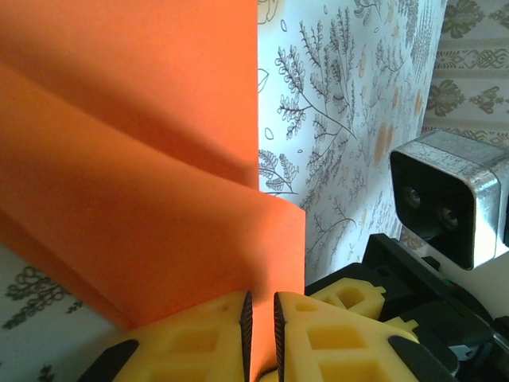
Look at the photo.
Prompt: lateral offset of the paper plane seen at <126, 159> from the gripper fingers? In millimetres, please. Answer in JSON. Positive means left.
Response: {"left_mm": 28}

